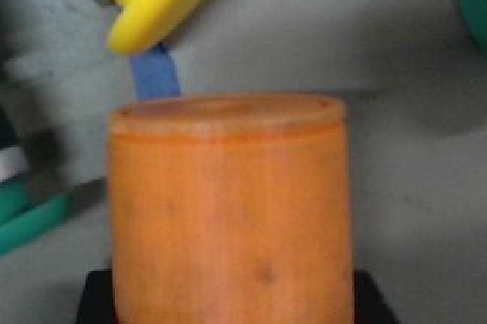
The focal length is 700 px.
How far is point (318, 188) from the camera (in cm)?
11.5
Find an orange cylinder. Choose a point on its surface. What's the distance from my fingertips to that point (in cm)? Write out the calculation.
Where the fingertips would meet: at (226, 310), depth ~ 16.0 cm
Orange cylinder: at (230, 188), depth ~ 11.0 cm
Ahead = object depth - fingertip depth = 11.0 - 16.0 = -5.0 cm
Right of the fingertips ~ -0.3 cm
Down from the fingertips ~ -3.7 cm
Total distance = sqrt(ahead**2 + right**2 + down**2) = sqrt((-5.0)**2 + (-0.3)**2 + (-3.7)**2) = 6.2 cm
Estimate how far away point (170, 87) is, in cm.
16.2
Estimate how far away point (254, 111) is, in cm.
11.8
